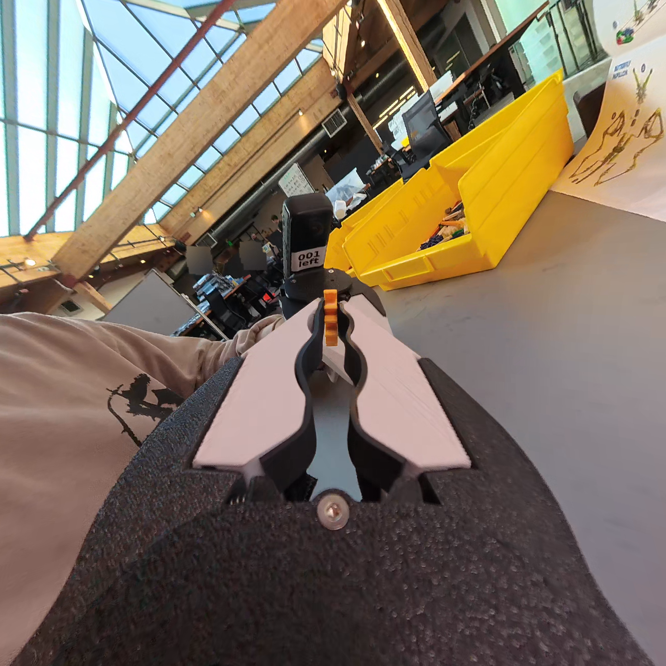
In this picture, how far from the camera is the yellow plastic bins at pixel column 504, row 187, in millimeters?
292 mm
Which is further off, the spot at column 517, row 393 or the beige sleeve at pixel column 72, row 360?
The beige sleeve at pixel column 72, row 360
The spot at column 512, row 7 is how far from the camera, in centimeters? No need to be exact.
402 cm
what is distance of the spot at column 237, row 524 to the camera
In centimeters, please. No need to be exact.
5 cm
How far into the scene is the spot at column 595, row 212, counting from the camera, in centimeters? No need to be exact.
26 cm
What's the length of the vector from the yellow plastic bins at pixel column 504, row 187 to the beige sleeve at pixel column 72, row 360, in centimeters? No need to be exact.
51 cm
